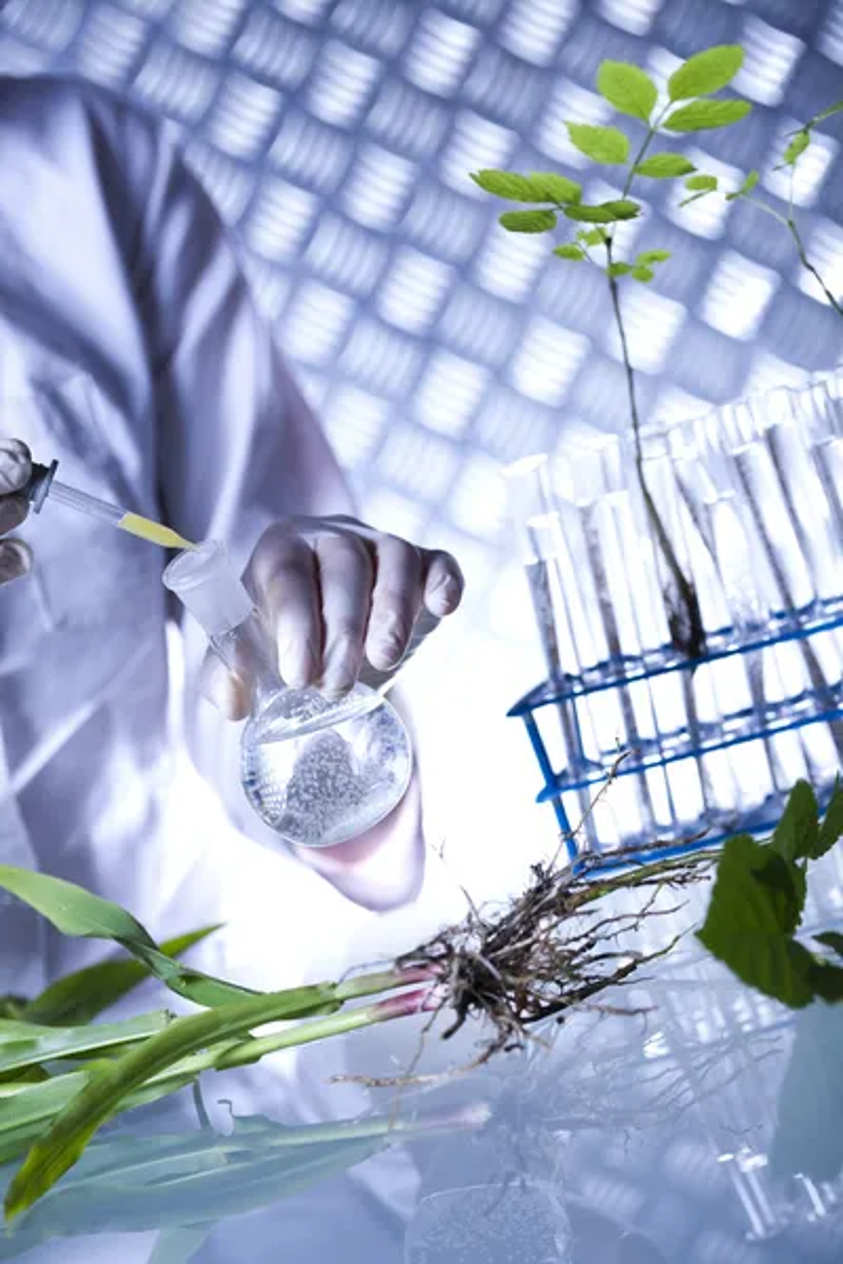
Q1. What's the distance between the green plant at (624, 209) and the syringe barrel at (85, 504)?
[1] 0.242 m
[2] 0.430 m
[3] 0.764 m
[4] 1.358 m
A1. 1

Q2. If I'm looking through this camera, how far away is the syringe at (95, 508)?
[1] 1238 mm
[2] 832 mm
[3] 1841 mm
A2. 2

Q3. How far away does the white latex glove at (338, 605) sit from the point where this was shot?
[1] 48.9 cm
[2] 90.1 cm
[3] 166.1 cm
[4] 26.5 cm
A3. 2

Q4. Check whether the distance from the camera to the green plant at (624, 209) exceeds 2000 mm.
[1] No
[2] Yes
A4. 1

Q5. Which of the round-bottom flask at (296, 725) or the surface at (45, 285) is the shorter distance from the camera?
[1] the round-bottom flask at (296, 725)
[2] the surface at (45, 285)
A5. 1

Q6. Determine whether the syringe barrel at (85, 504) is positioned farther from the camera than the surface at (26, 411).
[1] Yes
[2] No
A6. 2

